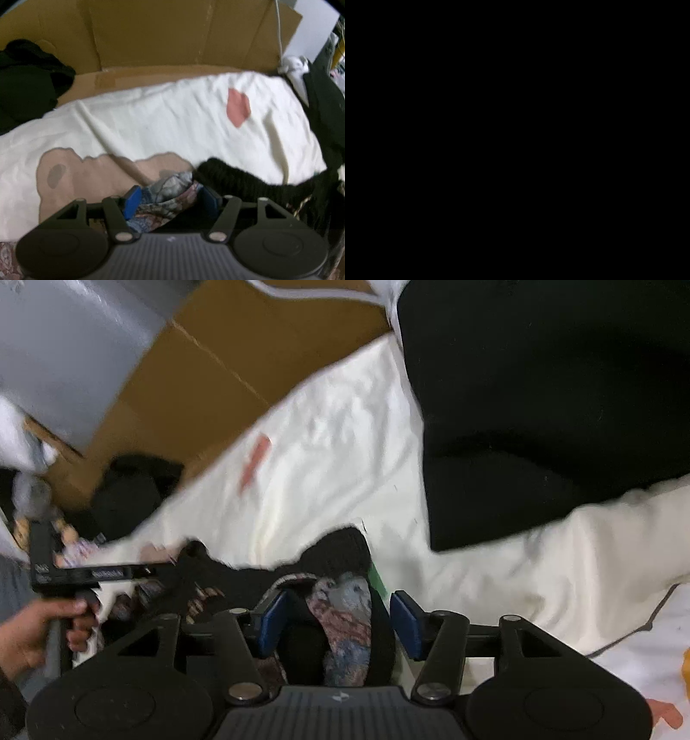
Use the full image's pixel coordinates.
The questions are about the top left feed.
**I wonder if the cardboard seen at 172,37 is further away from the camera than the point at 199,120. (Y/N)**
Y

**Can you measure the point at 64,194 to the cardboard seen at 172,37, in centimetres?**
32.7

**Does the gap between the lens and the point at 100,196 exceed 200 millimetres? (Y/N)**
N

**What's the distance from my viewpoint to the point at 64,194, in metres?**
0.145

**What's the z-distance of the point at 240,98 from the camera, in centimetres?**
23.5

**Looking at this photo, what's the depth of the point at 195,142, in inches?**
7.6

